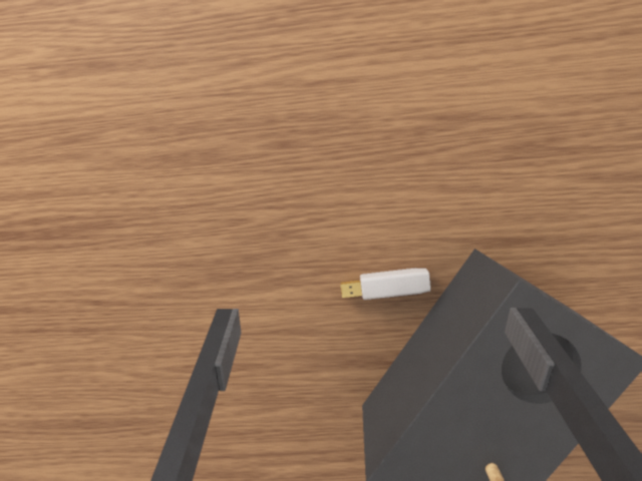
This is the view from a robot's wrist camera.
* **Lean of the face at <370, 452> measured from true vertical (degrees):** 0 deg
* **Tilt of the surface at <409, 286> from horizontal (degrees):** 0 deg
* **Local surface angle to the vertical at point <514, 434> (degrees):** 90 deg
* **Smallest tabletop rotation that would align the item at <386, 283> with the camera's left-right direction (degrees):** 8 deg
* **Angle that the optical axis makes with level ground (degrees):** 79 deg
